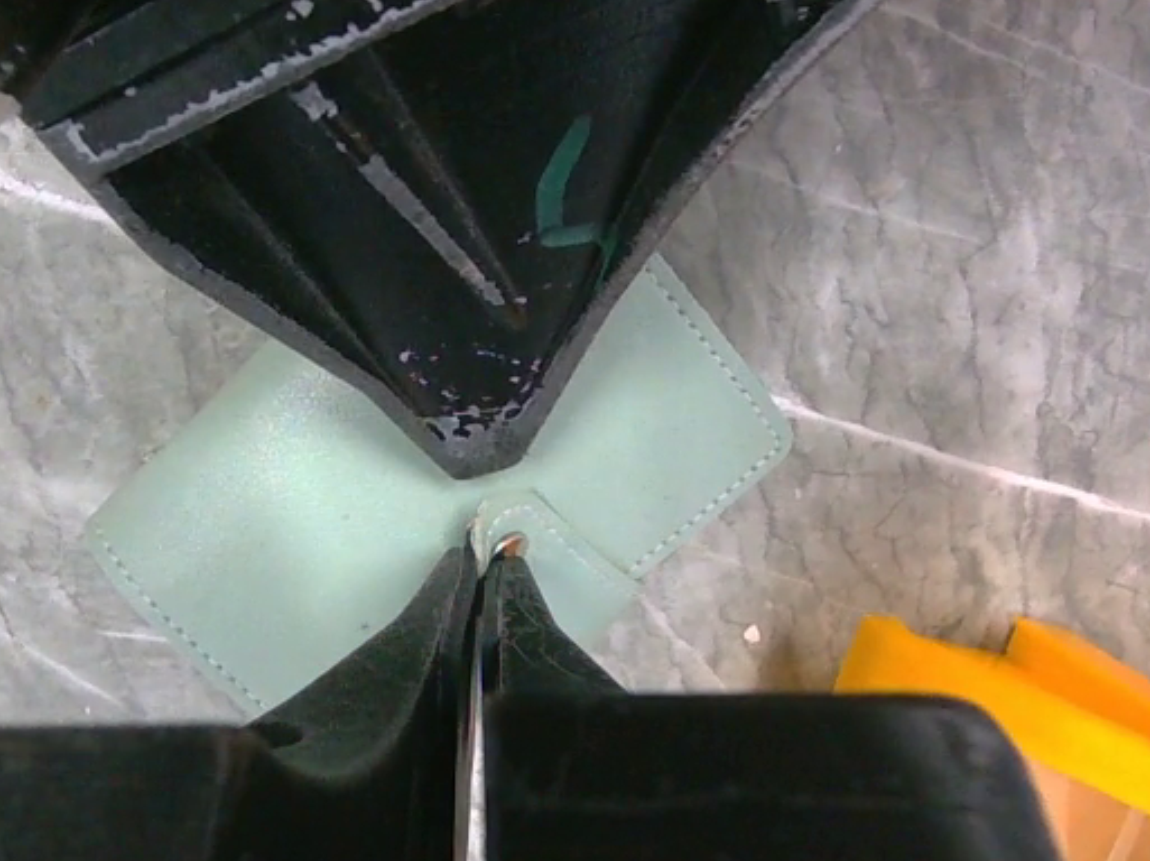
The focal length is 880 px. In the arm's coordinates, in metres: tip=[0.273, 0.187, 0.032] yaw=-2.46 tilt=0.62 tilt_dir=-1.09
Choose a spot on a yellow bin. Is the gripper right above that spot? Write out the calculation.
Yellow bin: pixel (1121, 750)
Spot straight below the gripper: (497, 552)
Error right in the image ≈ 0.095 m
Error up in the image ≈ -0.024 m
Image right, in the arm's axes = (cos(yaw), sin(yaw)) = (cos(-2.46), sin(-2.46)) = (-0.777, -0.630)
Image up, in the arm's axes = (-sin(yaw), cos(yaw)) = (0.630, -0.777)
Move = error right × image right + error up × image up = 0.095 × (-0.777, -0.630) + (-0.024) × (0.630, -0.777) = (-0.089, -0.041) m
Goal = tip + move = (0.273, 0.187) + (-0.089, -0.041) = (0.184, 0.146) m
Length of the move = √((-0.089)² + (-0.041)²) = 0.098 m
Lined up (within 0.02 m)? 0.098 ≥ 0.02, so no
